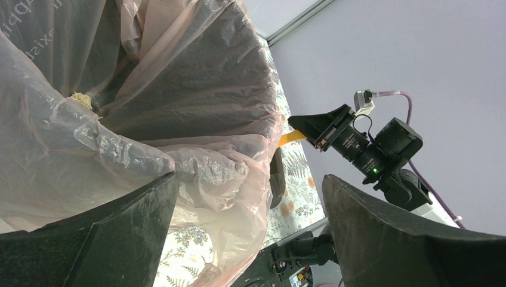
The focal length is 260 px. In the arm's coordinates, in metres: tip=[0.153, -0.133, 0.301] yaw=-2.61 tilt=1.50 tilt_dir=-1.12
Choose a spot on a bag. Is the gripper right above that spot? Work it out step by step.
Bag: pixel (149, 89)
Spot straight below the gripper: (222, 190)
Error right in the image ~ -0.020 m
Error up in the image ~ 0.172 m
Image right, in the arm's axes = (cos(yaw), sin(yaw)) = (cos(-2.61), sin(-2.61)) = (-0.862, -0.507)
Image up, in the arm's axes = (-sin(yaw), cos(yaw)) = (0.507, -0.862)
Move = error right * image right + error up * image up = -0.020 * (-0.862, -0.507) + 0.172 * (0.507, -0.862) = (0.104, -0.138) m
Target = tip + move = (0.153, -0.133) + (0.104, -0.138) = (0.257, -0.271) m
Distance to move = sqrt(0.104**2 + (-0.138)**2) = 0.173 m
Lined up (within 0.02 m)? 0.173 >= 0.02, so no
